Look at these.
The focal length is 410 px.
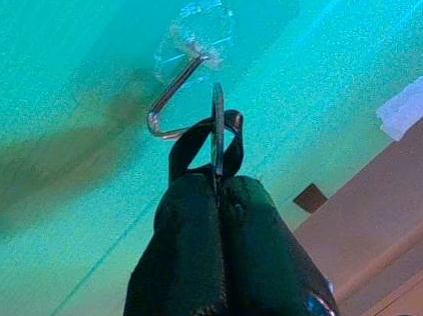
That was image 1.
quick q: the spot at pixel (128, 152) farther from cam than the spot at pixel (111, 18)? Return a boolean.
True
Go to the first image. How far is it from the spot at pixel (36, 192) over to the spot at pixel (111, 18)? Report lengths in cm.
5.4 centimeters.
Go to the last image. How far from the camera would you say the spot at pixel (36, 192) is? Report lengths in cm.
10.9 centimeters.
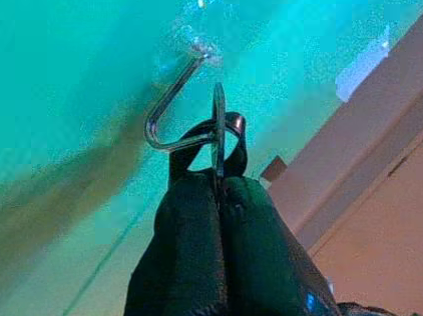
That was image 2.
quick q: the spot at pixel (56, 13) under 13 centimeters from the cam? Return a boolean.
True
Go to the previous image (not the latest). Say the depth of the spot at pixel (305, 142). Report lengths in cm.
22.2 centimeters.
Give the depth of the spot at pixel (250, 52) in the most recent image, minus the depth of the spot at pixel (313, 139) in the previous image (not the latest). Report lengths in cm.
-10.5 centimeters.
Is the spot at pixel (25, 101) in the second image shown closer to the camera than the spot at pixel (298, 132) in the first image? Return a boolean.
True
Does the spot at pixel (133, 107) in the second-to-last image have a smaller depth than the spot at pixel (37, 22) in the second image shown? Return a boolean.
False
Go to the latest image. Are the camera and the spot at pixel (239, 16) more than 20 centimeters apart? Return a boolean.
False
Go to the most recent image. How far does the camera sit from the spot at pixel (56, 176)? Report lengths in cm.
8.8 centimeters.
